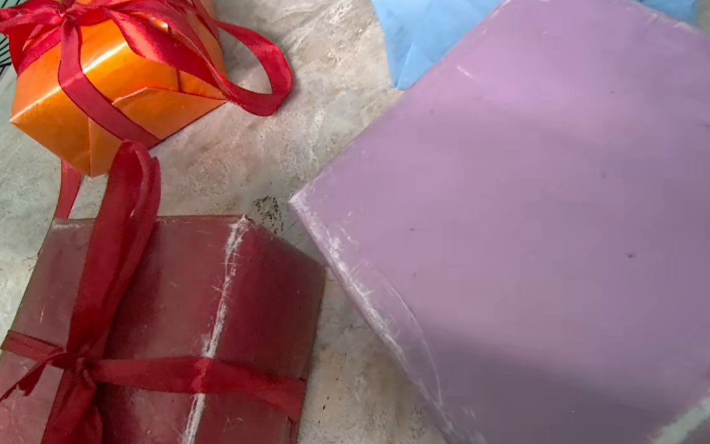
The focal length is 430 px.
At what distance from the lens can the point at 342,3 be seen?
33.3cm

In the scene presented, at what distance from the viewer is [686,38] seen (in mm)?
144

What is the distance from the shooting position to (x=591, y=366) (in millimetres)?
116

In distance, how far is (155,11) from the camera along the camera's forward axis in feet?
0.881

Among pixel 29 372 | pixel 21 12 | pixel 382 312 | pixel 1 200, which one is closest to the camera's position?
pixel 382 312

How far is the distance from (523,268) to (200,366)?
118 mm

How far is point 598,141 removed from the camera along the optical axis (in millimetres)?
139

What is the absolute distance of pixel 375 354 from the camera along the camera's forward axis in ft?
0.702

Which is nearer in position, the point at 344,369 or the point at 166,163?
the point at 344,369

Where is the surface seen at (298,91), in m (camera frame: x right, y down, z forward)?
(-0.042, -0.088, 0.313)

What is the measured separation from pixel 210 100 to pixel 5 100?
0.341m

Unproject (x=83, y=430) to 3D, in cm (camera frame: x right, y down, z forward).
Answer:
(-10.8, 7.7, 16.2)

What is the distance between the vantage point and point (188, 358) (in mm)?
160

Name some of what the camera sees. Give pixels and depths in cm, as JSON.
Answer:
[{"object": "lilac box", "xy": [631, 250], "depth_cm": 12.4}, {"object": "red box", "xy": [233, 302], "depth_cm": 17.0}]

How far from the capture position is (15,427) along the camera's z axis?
0.584 ft

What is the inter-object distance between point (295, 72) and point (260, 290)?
0.619ft

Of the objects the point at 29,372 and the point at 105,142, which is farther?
the point at 105,142

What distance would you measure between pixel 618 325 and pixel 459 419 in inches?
1.88
